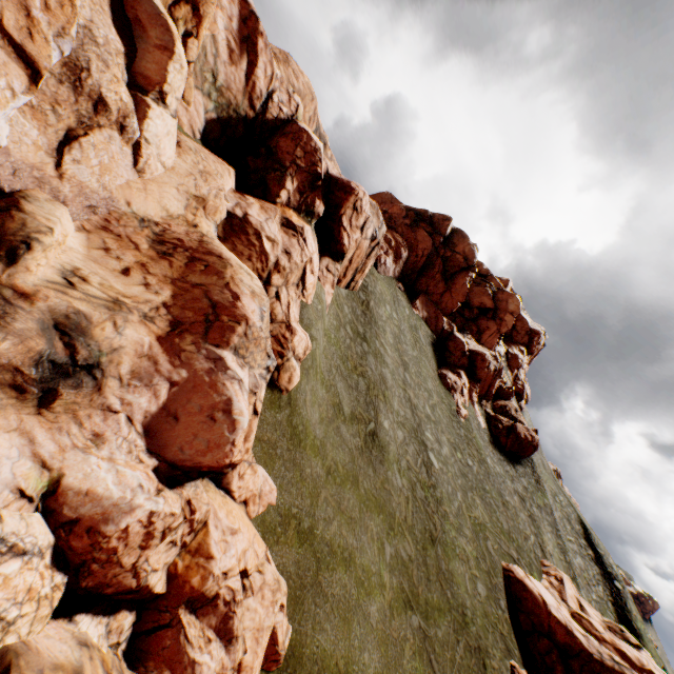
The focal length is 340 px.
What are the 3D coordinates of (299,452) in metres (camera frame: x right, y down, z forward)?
(-1.60, 4.93, 14.41)

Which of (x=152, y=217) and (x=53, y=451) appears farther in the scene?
(x=152, y=217)

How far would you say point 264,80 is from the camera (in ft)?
56.9

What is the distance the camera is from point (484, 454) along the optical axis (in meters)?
36.6

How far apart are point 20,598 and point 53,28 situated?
862 cm

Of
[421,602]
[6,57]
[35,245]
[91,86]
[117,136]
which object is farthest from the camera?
[421,602]

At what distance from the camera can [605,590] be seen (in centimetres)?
4844

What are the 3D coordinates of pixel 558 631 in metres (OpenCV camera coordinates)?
(15.21, 20.20, 23.12)

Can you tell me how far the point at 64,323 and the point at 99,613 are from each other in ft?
18.7

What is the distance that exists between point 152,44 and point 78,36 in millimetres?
2056

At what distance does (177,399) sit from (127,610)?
4603mm

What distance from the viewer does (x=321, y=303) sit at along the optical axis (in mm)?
19562

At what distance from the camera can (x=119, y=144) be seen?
905cm

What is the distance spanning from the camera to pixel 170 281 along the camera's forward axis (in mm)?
8758

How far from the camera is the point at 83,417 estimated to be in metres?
6.36

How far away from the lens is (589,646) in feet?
74.5

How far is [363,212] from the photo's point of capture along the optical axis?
22516 millimetres

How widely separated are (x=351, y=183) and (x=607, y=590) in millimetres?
66016

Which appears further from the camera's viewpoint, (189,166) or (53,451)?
(189,166)

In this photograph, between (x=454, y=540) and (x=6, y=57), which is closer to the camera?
(x=6, y=57)

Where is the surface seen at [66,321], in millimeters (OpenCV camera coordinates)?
(-5113, -289, 6379)

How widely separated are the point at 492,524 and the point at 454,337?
21.7m

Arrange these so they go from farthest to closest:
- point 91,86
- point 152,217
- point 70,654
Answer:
1. point 152,217
2. point 91,86
3. point 70,654
